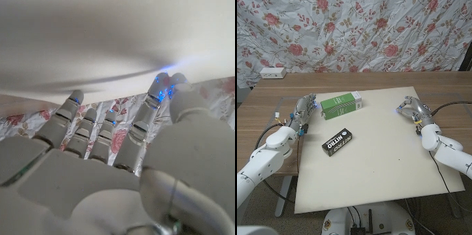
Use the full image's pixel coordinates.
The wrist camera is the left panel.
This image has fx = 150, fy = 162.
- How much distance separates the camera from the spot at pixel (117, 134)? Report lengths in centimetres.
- Along the camera's viewing axis, the spot at pixel (117, 134) is 55.4 centimetres out.
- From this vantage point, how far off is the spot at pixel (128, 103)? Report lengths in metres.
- From the lens, the spot at pixel (128, 103) is about 0.553 metres away.
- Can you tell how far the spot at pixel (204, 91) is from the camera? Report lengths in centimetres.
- In this image, the depth of the spot at pixel (204, 91) is roughly 58.1 centimetres.
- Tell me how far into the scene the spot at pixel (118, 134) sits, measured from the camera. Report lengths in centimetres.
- Measured from the camera, the spot at pixel (118, 134) is 55.5 centimetres away.
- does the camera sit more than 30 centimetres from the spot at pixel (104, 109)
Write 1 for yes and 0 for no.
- 1
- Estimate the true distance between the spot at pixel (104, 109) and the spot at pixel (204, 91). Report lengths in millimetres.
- Measured in 3D, the distance from the spot at pixel (104, 109) to the spot at pixel (204, 91) is 383 millimetres.
